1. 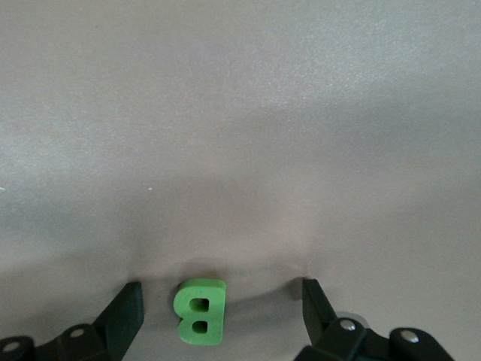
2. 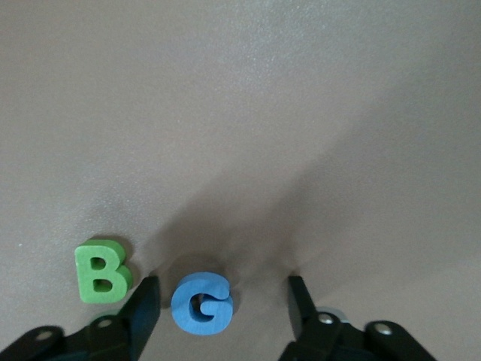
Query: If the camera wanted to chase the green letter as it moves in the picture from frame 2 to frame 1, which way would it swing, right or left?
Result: Right
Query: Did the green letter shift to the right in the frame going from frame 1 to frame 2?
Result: No
